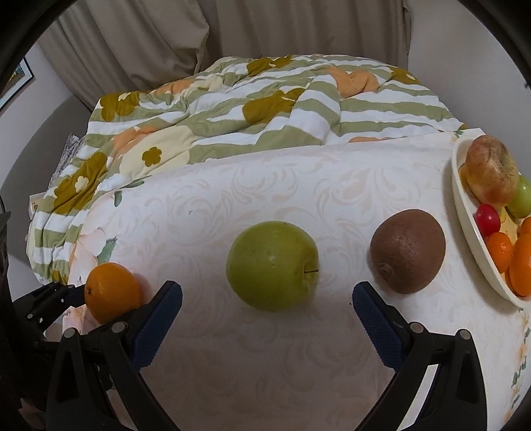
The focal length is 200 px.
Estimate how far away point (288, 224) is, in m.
0.11
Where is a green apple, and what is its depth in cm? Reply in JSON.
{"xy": [271, 263], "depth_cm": 9.9}
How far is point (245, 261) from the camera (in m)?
0.10
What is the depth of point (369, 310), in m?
0.09
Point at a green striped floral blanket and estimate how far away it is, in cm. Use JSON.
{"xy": [249, 109], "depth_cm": 51.4}
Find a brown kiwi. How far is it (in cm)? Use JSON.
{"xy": [408, 250], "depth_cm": 9.7}
